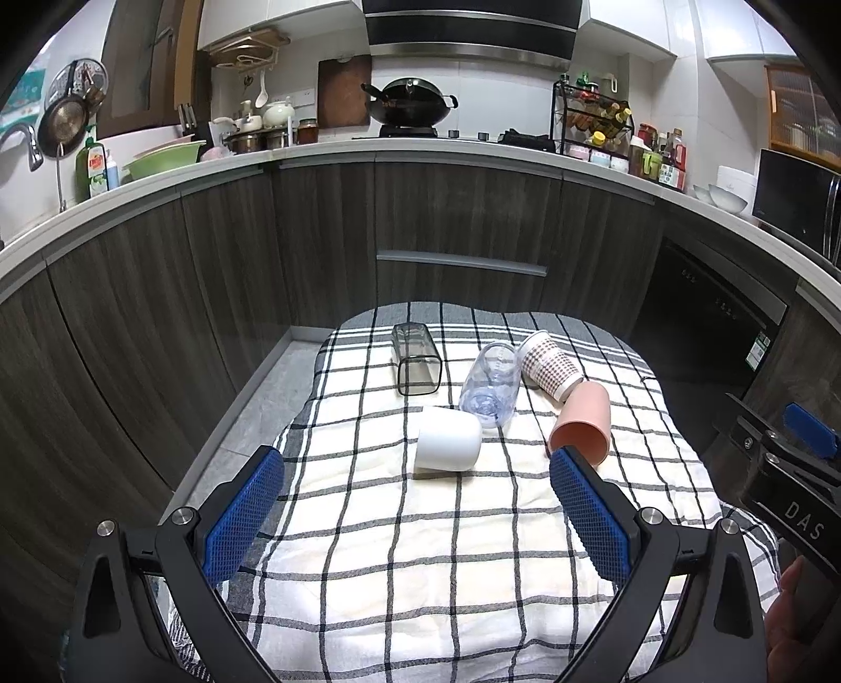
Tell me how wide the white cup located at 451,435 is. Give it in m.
It measures about 0.064 m.
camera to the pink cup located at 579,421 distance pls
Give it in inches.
The pink cup located at 579,421 sits about 12.3 in away.
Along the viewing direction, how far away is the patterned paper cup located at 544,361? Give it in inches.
Looks like 16.8 in.
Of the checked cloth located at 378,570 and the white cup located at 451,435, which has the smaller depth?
The checked cloth, it seems.
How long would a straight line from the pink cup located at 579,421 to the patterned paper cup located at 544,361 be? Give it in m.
I get 0.132 m.
